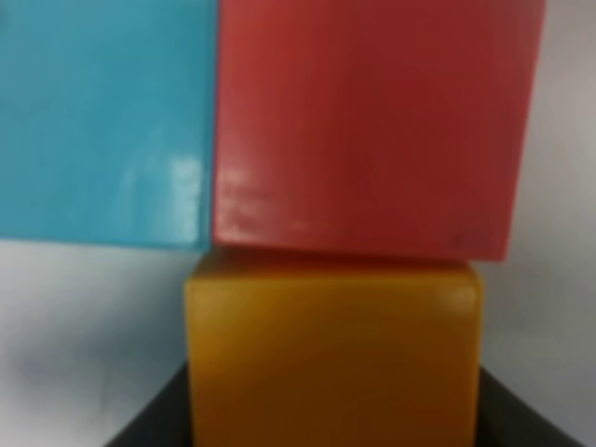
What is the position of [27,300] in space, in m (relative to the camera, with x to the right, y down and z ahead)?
(-0.057, 0.016, 0.120)

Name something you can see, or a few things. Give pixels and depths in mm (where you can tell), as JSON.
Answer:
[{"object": "red cube", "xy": [372, 126]}, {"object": "matte orange cube", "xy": [334, 354], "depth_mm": 88}]

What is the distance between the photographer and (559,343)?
0.117 metres

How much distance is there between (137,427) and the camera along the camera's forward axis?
0.099 m

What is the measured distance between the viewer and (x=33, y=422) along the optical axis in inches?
4.92

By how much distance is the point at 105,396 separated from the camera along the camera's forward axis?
0.094 meters

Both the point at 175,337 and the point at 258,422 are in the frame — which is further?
the point at 175,337

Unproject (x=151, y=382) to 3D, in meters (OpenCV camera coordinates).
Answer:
(-0.029, 0.031, 0.112)

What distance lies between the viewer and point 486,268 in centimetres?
11.6

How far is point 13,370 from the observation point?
0.123 meters

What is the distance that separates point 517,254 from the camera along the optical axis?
4.49 inches

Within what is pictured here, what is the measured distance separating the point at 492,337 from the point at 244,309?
0.058 meters

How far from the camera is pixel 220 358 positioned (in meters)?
0.088

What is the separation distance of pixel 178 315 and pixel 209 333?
0.036 m

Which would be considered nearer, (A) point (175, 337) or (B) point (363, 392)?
(B) point (363, 392)
